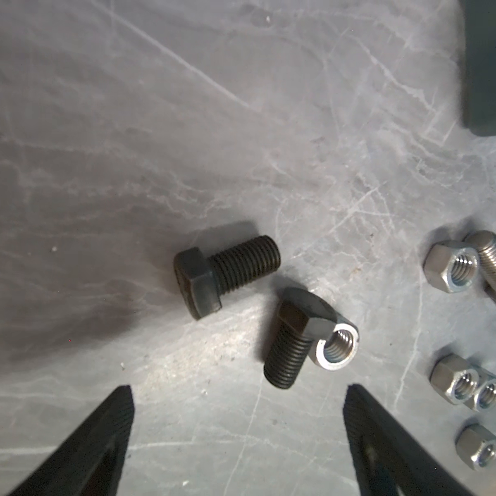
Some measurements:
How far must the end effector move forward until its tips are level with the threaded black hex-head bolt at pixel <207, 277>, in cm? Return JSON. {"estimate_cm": 1.8}
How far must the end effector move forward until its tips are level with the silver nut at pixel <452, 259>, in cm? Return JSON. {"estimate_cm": 6.2}
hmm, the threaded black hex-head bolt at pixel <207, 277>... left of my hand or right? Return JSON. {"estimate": "left"}
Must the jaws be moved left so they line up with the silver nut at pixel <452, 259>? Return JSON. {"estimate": false}
